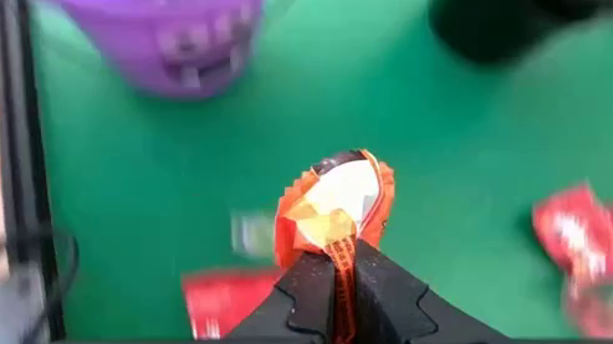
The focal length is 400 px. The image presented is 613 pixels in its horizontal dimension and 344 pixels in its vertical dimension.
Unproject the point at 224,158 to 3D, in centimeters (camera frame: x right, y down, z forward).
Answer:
(-6.3, -1.0, 30.8)

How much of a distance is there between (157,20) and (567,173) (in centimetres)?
34.4

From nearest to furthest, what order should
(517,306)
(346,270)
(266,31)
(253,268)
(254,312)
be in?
(254,312) < (346,270) < (253,268) < (517,306) < (266,31)

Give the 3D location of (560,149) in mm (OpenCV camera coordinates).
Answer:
(224, -20, 355)

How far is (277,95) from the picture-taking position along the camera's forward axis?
333mm

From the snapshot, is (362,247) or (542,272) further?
(542,272)

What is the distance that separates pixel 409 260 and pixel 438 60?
0.607 feet

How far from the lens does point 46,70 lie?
0.31 meters

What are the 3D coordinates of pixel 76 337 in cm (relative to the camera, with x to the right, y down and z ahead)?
(-14.9, 10.7, 25.3)

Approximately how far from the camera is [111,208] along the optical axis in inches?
11.15

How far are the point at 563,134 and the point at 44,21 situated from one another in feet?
1.49

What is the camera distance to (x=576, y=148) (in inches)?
14.11

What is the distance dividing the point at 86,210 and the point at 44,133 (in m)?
0.07

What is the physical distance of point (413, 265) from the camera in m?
0.30

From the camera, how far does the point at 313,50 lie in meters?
0.35

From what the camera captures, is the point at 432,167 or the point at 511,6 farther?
the point at 432,167

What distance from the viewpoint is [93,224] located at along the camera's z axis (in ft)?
0.91

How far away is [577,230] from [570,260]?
0.084ft

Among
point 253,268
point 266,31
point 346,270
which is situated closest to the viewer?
point 346,270

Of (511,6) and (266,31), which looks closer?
(511,6)

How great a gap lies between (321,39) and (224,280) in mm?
220

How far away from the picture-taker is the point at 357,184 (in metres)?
0.11

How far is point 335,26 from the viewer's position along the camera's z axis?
364mm
